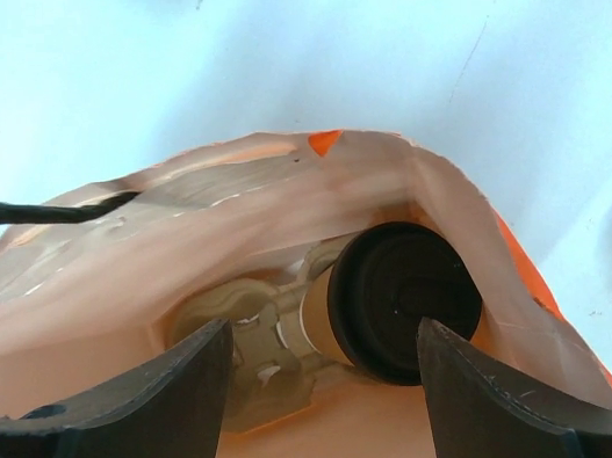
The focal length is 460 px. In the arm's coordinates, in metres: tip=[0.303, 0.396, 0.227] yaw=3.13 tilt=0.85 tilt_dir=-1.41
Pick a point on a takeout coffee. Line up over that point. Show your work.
Takeout coffee: pixel (403, 300)
Going straight down, the gripper lands at: (356, 302)
Offset right in the picture ≈ 0.023 m
Offset up in the picture ≈ 0.000 m
Picture right, in the arm's axes = (cos(yaw), sin(yaw)) = (cos(3.13), sin(3.13)) = (-1.000, 0.012)
Picture up, in the arm's axes = (-sin(yaw), cos(yaw)) = (-0.012, -1.000)
Move = offset right · picture right + offset up · picture up = 0.023 · (-1.000, 0.012) + 0.000 · (-0.012, -1.000) = (-0.023, 0.000) m
New position = tip + move = (0.303, 0.396) + (-0.023, 0.000) = (0.280, 0.396) m
Distance to move = √((-0.023)² + 0.000²) = 0.023 m
Already lined up (within 0.02 m)? 0.023 ≥ 0.02, so no
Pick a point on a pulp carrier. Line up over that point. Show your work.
Pulp carrier: pixel (247, 343)
Going straight down, the gripper lands at: (356, 302)
Offset right in the picture ≈ -0.105 m
Offset up in the picture ≈ -0.048 m
Picture right, in the arm's axes = (cos(yaw), sin(yaw)) = (cos(3.13), sin(3.13)) = (-1.000, 0.012)
Picture up, in the arm's axes = (-sin(yaw), cos(yaw)) = (-0.012, -1.000)
Move = offset right · picture right + offset up · picture up = -0.105 · (-1.000, 0.012) + (-0.048) · (-0.012, -1.000) = (0.106, 0.047) m
New position = tip + move = (0.303, 0.396) + (0.106, 0.047) = (0.409, 0.443) m
Distance to move = √(0.106² + 0.047²) = 0.116 m
Already lined up (within 0.02 m)? 0.116 ≥ 0.02, so no
